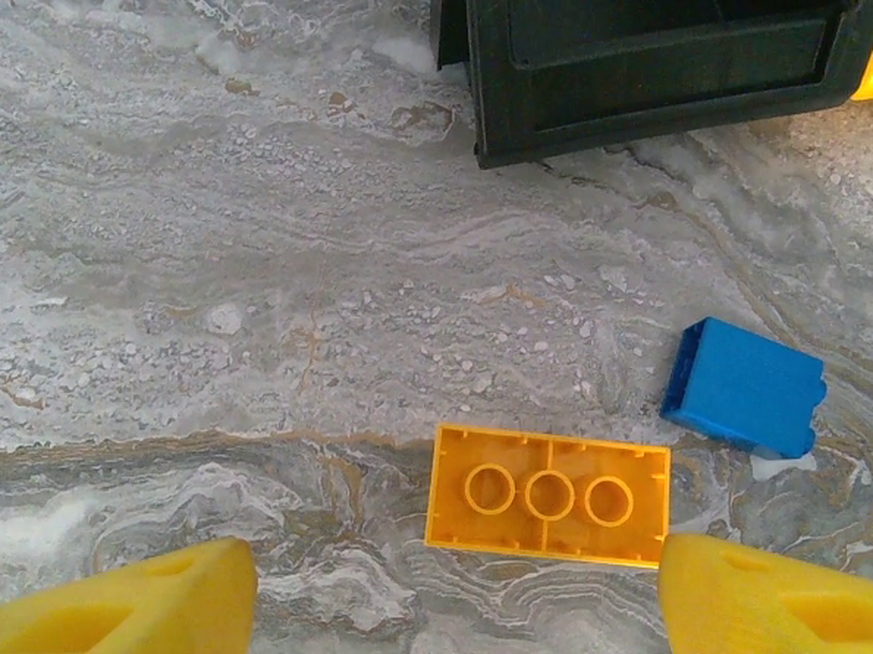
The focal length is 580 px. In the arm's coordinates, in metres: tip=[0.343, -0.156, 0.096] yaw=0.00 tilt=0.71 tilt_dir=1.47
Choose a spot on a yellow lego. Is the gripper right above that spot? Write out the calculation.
Yellow lego: pixel (512, 491)
Spot straight below the gripper: (436, 546)
Offset right in the image ≈ 0.020 m
Offset up in the image ≈ 0.013 m
Image right, in the arm's axes = (cos(yaw), sin(yaw)) = (cos(0.00), sin(0.00)) = (1.000, 0.000)
Image up, in the arm's axes = (-sin(yaw), cos(yaw)) = (0.000, 1.000)
Move = offset right × image right + offset up × image up = 0.020 × (1.000, 0.000) + 0.013 × (0.000, 1.000) = (0.020, 0.013) m
New position = tip + move = (0.343, -0.156) + (0.020, 0.013) = (0.363, -0.143) m
Length of the move = √(0.020² + 0.013²) = 0.024 m
Lined up (within 0.02 m)? 0.024 ≥ 0.02, so no
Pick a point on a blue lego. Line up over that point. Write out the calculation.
Blue lego: pixel (743, 389)
Spot straight below the gripper: (436, 546)
Offset right in the image ≈ 0.091 m
Offset up in the image ≈ 0.042 m
Image right, in the arm's axes = (cos(yaw), sin(yaw)) = (cos(0.00), sin(0.00)) = (1.000, 0.000)
Image up, in the arm's axes = (-sin(yaw), cos(yaw)) = (0.000, 1.000)
Move = offset right × image right + offset up × image up = 0.091 × (1.000, 0.000) + 0.042 × (0.000, 1.000) = (0.091, 0.042) m
New position = tip + move = (0.343, -0.156) + (0.091, 0.042) = (0.434, -0.114) m
Length of the move = √(0.091² + 0.042²) = 0.100 m
Lined up before the move (within 0.02 m)? 0.100 ≥ 0.02, so no
